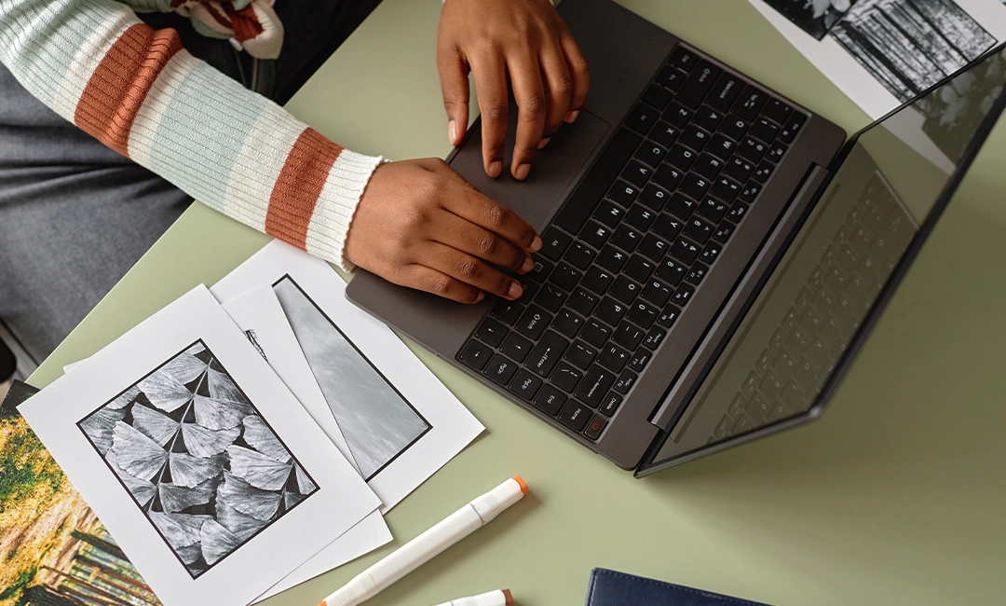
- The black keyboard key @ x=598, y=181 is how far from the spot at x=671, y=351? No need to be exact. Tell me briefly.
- Straight line: 134mm.
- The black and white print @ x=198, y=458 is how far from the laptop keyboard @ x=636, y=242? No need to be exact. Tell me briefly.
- Straight line: 332mm.
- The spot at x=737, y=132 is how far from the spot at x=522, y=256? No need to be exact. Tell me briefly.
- Straight line: 191mm.
